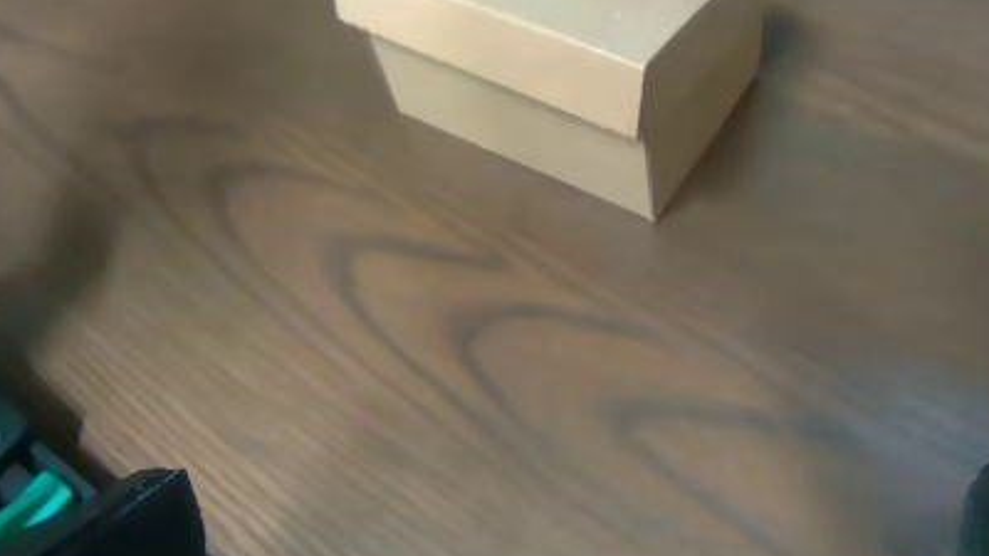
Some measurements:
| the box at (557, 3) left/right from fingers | left: 0.01 metres |
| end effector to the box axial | 0.33 metres |
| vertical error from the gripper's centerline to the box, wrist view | up: 0.01 metres |
